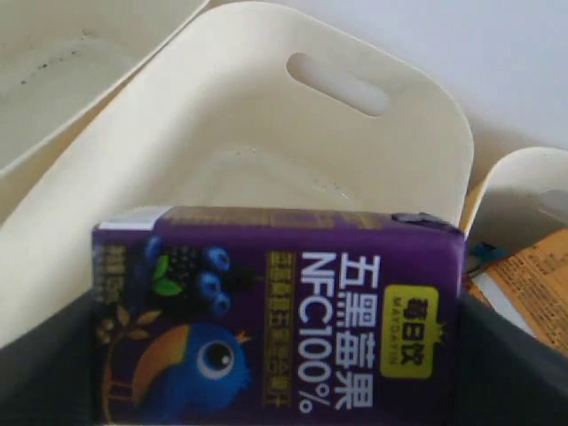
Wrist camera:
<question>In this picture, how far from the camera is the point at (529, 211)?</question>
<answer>Estimated at 28.8 cm.</answer>
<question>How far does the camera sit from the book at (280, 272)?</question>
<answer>This photo doesn't show any book.</answer>
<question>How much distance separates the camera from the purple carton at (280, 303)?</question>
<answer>Roughly 7.9 cm from the viewpoint.</answer>
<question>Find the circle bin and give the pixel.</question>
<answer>I can't see the circle bin here.</answer>
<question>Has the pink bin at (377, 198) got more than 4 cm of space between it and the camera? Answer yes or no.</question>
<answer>I can't spot any pink bin.</answer>
